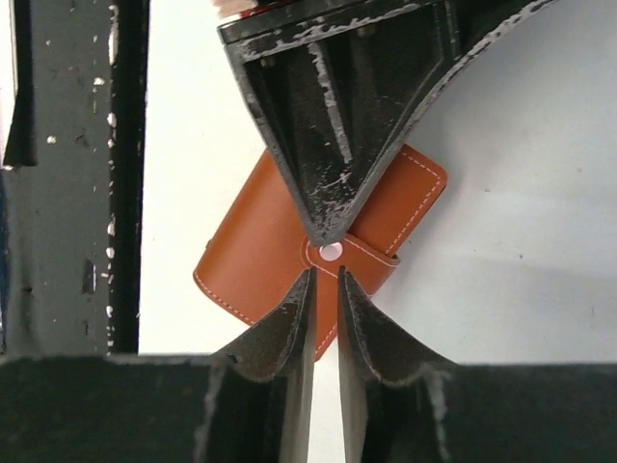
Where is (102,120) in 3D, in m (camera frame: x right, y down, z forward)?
(-0.097, -0.053, 0.201)

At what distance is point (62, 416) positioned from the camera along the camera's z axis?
31 mm

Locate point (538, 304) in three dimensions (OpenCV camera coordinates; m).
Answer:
(0.113, 0.036, 0.197)

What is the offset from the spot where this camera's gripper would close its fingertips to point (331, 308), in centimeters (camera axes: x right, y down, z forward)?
(0.4, 1.7, 3.2)

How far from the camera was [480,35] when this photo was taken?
110 millimetres

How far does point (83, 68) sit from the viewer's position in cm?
19.6

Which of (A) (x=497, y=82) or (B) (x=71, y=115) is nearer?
(A) (x=497, y=82)

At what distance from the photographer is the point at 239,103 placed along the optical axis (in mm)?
193

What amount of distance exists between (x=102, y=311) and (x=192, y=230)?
7.0 centimetres

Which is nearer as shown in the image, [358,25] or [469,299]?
[358,25]

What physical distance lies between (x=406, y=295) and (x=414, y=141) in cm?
7.5

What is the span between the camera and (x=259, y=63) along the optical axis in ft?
0.397

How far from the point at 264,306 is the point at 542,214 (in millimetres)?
134

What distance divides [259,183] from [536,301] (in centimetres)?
14.4

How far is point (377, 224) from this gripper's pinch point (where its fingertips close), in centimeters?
3.7

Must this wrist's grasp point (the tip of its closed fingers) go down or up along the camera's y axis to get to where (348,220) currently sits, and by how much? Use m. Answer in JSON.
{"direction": "up", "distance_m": 0.021}

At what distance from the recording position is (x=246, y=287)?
18.5 centimetres

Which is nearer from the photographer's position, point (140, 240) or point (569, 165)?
point (569, 165)

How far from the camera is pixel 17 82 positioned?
0.201 meters

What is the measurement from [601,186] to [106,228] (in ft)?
0.780

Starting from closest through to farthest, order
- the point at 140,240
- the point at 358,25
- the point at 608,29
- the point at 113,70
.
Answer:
the point at 358,25 → the point at 608,29 → the point at 113,70 → the point at 140,240

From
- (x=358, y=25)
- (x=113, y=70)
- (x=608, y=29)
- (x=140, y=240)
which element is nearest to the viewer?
(x=358, y=25)

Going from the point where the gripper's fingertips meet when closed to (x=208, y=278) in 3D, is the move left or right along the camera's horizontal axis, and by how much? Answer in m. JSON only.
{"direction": "left", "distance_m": 0.051}

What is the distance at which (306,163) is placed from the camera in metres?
0.142

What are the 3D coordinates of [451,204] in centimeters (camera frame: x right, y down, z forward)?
(6.7, -1.3, 19.0)

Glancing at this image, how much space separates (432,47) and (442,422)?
11.5cm

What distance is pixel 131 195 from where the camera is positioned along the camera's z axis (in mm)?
213
